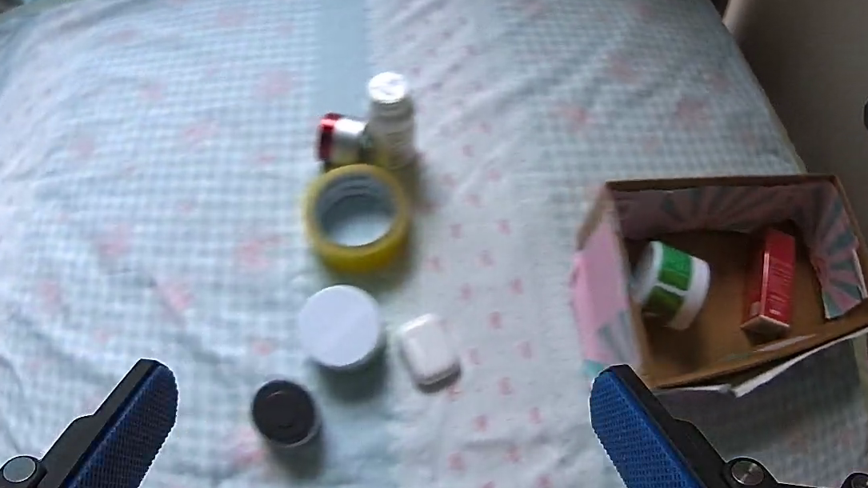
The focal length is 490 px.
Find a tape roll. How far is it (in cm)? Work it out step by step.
Location: (356, 208)
Edge pixels: (356, 165), (356, 273)
Size in pixels = 273 - 165 = 108 px
Actual size: about 10.4 cm
Distance = focal length * actual size / size in pixels = 490 * 10.4 / 108 = 47.2 cm
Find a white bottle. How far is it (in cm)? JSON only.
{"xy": [392, 125], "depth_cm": 44.9}
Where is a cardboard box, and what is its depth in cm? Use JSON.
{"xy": [707, 218], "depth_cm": 42.5}
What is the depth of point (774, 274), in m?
0.386
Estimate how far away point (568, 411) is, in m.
0.393
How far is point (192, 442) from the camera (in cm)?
38.6
